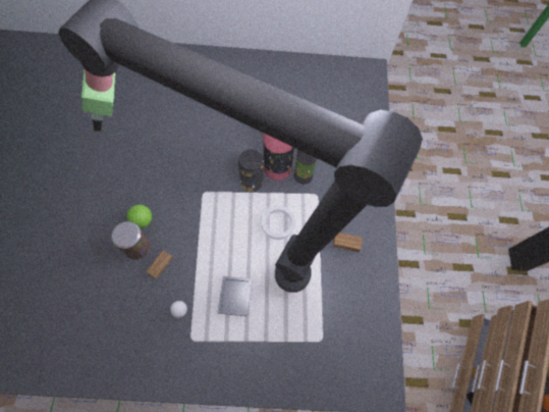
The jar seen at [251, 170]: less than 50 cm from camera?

no

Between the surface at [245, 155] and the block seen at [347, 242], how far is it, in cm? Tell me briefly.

~37.7 cm

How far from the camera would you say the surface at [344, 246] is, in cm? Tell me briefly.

Roughly 112.0 cm.

